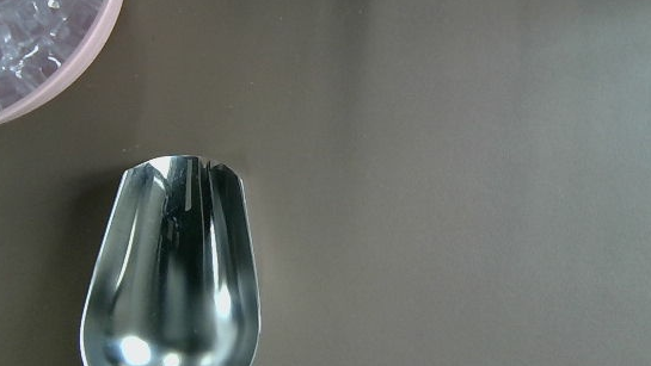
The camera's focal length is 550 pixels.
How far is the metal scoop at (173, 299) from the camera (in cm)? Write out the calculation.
Real size ≈ 9.5 cm
Endpoints: (92, 280), (259, 321)
Apparent size = √((259 − 92)² + (321 − 280)²) = 172 px
Distance = focal length × real size / apparent size = 550 × 9.5 / 172 = 30.4 cm
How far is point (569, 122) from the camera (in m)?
0.354
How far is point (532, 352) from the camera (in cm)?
34.9
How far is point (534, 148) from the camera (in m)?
0.353
